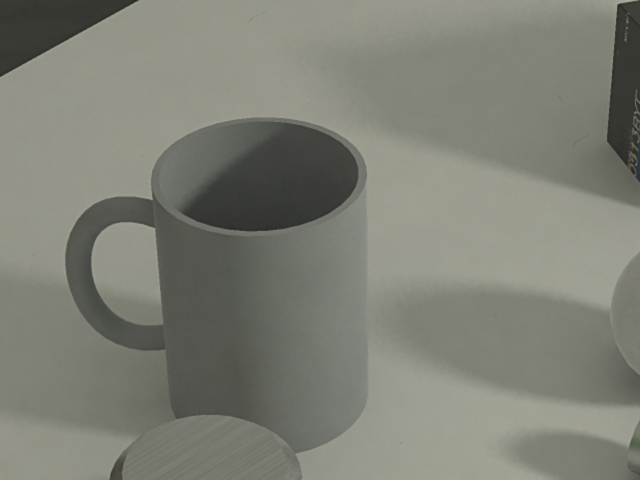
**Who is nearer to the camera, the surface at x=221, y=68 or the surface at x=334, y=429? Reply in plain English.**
the surface at x=334, y=429

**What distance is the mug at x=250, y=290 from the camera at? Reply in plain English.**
That's 68.3 cm.

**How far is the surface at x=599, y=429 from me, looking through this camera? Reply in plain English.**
Estimated at 73.7 cm.

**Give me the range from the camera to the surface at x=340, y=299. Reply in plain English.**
Maybe 70.1 cm.

